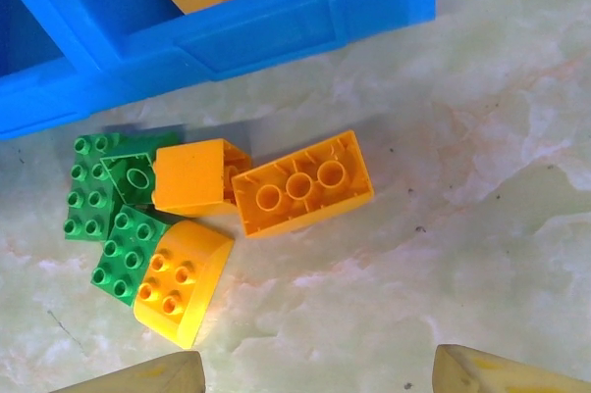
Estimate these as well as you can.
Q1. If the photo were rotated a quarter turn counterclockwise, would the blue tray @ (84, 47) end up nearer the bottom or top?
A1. bottom

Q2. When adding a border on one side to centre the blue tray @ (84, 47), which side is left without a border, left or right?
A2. right

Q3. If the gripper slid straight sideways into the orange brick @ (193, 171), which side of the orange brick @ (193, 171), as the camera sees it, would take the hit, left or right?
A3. right

